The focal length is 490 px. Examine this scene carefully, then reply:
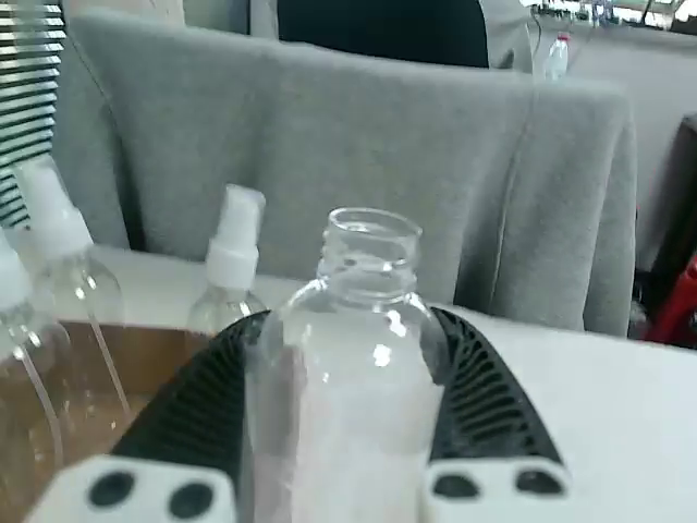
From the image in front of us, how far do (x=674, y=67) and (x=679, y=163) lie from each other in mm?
400

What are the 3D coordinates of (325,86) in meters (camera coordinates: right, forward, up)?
(-0.030, 0.432, 0.154)

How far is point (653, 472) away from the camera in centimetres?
38.2

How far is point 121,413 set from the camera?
1.105ft

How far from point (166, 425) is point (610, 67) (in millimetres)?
2346

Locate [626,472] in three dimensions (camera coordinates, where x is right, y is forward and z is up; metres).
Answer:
(0.204, 0.375, -0.160)

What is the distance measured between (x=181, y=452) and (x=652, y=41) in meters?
2.40

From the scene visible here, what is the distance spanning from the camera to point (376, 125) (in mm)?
437

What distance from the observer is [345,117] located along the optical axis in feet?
1.44

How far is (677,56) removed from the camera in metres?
1.96

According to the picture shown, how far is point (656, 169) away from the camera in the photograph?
2.13 meters

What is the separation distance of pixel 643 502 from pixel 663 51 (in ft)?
7.08

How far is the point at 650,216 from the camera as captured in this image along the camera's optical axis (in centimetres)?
218.8

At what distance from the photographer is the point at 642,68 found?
6.560 ft

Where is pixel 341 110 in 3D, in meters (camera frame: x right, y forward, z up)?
(-0.016, 0.437, 0.135)

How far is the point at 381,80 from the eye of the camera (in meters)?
0.43
